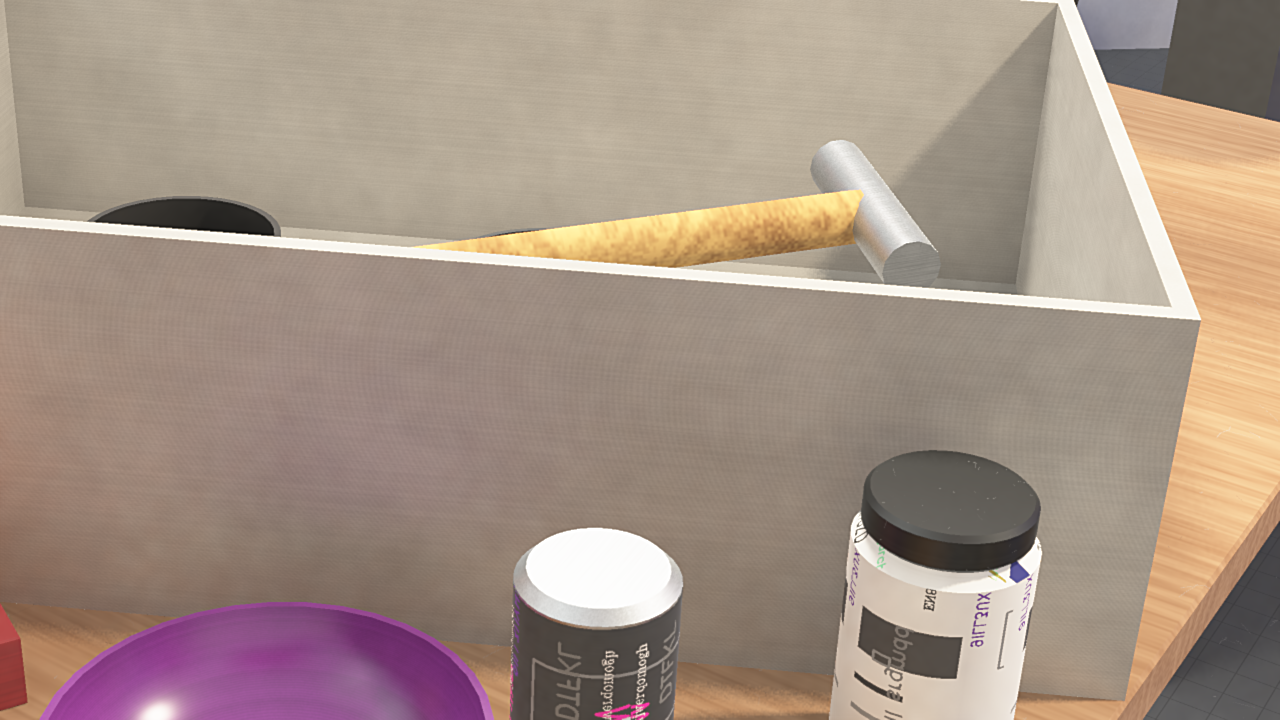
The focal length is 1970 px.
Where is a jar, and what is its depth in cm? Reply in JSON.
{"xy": [937, 591], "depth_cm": 67.2}
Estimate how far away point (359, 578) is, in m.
0.793
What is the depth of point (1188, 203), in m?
1.270
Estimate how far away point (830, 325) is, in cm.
72.6
